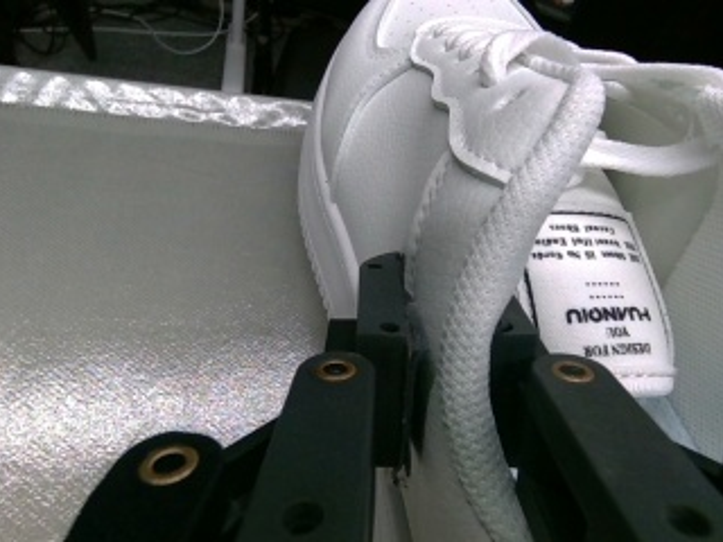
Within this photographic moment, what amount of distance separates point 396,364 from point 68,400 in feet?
0.35

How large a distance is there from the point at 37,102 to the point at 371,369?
0.21 m

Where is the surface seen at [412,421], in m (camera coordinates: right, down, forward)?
(0.009, 0.027, 0.087)

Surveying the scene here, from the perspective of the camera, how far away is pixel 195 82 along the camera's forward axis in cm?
159.9

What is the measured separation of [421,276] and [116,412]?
10.1 cm

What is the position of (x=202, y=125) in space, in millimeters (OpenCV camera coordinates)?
(-72, -66, 224)

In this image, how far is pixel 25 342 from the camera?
0.15 metres

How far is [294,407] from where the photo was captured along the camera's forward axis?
6.4cm

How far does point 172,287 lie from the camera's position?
0.558ft

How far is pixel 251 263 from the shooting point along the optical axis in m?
0.19

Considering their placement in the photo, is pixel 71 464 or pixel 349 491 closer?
pixel 349 491

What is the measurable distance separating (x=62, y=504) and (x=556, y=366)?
123 millimetres

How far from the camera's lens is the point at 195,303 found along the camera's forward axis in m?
0.17

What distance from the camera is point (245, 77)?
1626 millimetres

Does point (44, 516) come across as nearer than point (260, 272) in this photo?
Yes

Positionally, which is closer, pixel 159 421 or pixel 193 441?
pixel 193 441

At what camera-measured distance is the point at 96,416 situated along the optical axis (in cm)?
13.8

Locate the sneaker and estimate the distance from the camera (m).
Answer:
[389, 136], 0.134 m
